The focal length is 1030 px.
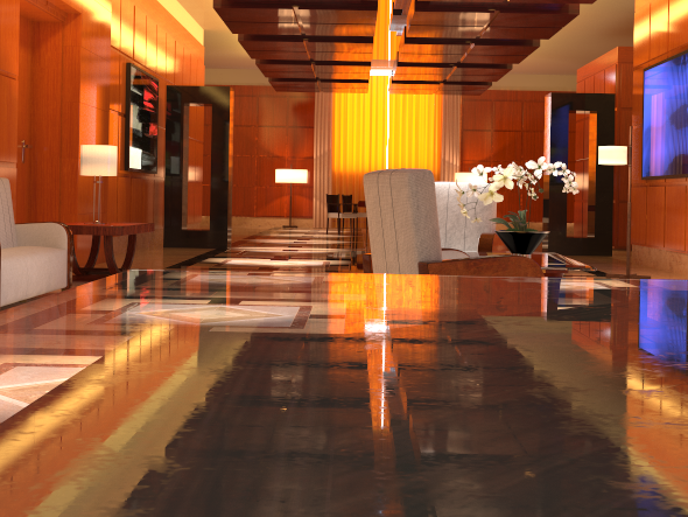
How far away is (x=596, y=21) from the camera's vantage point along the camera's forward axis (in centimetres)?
1895

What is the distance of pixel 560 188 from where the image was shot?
622 inches

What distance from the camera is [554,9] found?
13.4 metres

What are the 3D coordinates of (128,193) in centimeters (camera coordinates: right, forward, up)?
(-295, 1418, 90)

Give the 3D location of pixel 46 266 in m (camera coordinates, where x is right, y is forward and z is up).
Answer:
(-2.24, 7.81, -0.06)

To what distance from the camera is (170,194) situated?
15873 millimetres

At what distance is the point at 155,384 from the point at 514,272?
13.1 ft

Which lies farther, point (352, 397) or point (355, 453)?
point (352, 397)

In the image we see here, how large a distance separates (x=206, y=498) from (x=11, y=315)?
0.49 meters

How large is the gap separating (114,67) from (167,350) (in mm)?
13072

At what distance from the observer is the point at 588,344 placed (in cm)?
67

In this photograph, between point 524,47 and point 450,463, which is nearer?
point 450,463

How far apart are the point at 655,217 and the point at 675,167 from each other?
1116 millimetres

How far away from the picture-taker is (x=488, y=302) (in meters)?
0.93

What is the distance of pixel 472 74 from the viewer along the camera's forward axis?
2002 centimetres

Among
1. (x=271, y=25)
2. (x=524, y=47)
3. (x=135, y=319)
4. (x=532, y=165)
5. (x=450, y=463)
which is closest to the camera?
(x=450, y=463)

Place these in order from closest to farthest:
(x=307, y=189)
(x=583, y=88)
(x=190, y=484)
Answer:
(x=190, y=484)
(x=583, y=88)
(x=307, y=189)

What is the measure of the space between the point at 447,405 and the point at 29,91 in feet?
36.5

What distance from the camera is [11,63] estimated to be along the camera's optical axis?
30.2ft

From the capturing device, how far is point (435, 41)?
16247mm

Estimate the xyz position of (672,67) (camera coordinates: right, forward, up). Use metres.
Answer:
(3.91, 12.17, 2.28)

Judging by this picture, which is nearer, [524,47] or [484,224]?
[484,224]

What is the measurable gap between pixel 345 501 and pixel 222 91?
15794 millimetres
